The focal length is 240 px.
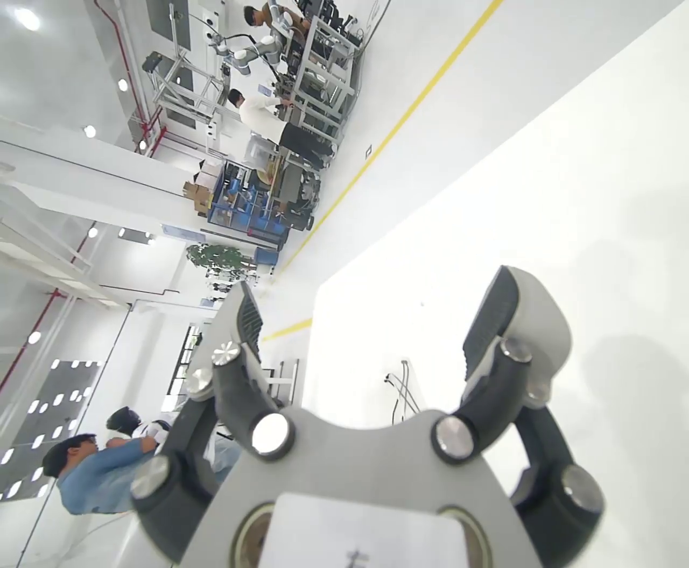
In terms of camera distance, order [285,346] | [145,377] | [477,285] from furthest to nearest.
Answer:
[145,377], [285,346], [477,285]

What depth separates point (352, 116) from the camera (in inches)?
138.17

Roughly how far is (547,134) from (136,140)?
25.247 feet

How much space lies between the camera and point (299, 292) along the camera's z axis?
3.484 meters

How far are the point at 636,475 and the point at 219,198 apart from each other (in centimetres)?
572.0

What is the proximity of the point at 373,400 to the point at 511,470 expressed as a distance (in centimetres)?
23.7

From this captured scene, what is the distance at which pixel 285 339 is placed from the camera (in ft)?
11.400

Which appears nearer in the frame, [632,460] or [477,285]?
[632,460]

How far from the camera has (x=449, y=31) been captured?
5.770 ft

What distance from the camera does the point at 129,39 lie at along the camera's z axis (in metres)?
4.265

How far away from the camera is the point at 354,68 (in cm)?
362.0

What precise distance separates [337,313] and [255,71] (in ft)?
15.186

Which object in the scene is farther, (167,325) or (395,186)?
(167,325)

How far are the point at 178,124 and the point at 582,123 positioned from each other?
736.5cm

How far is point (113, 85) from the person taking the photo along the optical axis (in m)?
4.484

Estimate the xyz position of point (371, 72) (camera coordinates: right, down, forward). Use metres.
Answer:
(0.081, -2.615, 3.239)

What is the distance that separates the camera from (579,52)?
92.4cm

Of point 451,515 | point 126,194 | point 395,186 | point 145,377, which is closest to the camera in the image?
point 451,515

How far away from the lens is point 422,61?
2.029 m

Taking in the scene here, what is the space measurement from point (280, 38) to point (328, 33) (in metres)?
0.683

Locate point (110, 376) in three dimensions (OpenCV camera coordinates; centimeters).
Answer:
(-525.2, 228.3, 493.2)

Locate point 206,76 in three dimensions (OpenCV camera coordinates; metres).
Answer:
(-2.440, -2.922, 3.699)

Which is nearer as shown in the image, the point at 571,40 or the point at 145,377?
the point at 571,40
